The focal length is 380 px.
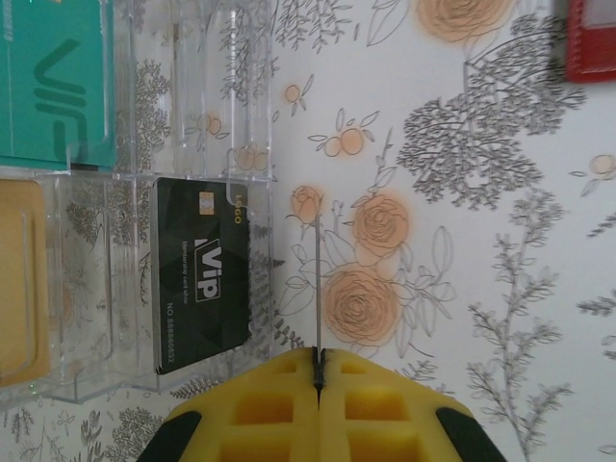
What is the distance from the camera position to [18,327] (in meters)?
0.162

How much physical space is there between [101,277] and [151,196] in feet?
0.429

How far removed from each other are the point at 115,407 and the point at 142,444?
0.033 m

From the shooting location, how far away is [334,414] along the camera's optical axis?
6.3cm

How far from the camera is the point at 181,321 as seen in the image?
0.560 feet

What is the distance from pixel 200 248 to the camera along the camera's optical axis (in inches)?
7.05

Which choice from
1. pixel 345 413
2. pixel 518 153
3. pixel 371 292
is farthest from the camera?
pixel 371 292

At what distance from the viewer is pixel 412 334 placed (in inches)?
6.87

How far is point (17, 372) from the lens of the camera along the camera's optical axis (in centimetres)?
16.4

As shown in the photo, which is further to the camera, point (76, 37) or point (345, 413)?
point (76, 37)

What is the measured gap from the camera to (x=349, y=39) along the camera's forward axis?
0.182 m

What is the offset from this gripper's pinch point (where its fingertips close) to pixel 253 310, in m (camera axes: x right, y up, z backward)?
(-0.033, -0.009, -0.111)

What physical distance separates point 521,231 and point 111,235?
0.798 feet

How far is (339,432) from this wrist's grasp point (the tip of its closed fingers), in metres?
0.036

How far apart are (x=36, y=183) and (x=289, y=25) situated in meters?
0.143

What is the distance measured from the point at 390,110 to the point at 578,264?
10.2 centimetres

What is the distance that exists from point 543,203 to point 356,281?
8.7cm

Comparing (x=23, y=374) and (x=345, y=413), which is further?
(x=23, y=374)

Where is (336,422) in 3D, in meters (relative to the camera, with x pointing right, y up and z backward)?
(0.004, -0.031, -0.061)

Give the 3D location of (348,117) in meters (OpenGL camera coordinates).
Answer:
(0.018, 0.056, -0.183)

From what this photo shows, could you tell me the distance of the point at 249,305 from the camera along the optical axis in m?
0.203

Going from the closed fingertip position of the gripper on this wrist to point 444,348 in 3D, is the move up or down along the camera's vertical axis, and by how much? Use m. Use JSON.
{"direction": "down", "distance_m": 0.019}

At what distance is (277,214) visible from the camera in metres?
0.201

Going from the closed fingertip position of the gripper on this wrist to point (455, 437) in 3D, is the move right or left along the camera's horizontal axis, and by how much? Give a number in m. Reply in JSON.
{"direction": "right", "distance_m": 0.020}

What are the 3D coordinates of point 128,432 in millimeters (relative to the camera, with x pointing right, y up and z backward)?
(-125, -138, -254)

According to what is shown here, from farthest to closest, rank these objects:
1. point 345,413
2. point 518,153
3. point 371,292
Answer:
point 371,292, point 518,153, point 345,413
